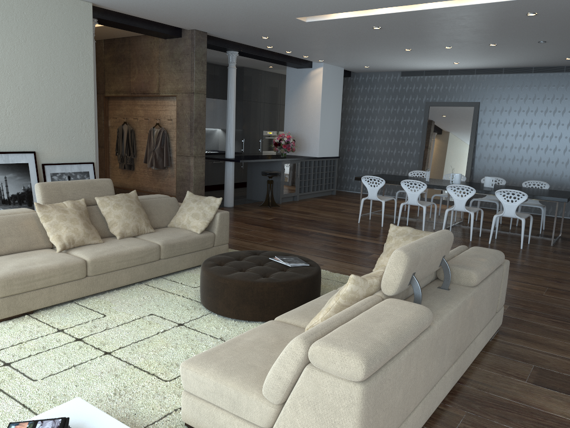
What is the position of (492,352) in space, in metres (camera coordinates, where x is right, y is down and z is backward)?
(1.51, 1.00, -3.58)

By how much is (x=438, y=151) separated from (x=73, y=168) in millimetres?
7988

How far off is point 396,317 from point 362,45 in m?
7.14

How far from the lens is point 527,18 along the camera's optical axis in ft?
19.9

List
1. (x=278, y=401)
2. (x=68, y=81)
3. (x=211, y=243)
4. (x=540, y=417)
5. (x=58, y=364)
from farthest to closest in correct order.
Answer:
(x=68, y=81), (x=211, y=243), (x=58, y=364), (x=540, y=417), (x=278, y=401)

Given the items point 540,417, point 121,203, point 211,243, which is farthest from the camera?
point 211,243

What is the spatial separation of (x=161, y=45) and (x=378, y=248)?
15.9 ft

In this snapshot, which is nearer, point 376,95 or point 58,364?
point 58,364

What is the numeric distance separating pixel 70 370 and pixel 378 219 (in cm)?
663

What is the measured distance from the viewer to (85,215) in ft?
15.3

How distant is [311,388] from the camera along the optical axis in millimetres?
1984

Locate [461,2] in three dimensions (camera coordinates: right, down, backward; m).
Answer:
(2.01, -2.40, -5.62)

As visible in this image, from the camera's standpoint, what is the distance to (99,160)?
31.1 feet

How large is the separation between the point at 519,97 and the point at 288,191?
5.19 metres

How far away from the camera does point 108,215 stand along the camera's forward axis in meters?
4.86

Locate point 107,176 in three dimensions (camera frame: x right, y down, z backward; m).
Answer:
(-3.42, -0.71, -9.51)

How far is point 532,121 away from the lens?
1018cm

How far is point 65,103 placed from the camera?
614cm

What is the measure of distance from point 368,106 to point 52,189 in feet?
29.8

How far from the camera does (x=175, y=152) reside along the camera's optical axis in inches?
331

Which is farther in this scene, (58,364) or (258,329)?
(58,364)

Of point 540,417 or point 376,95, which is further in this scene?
point 376,95

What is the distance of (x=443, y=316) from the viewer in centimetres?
262
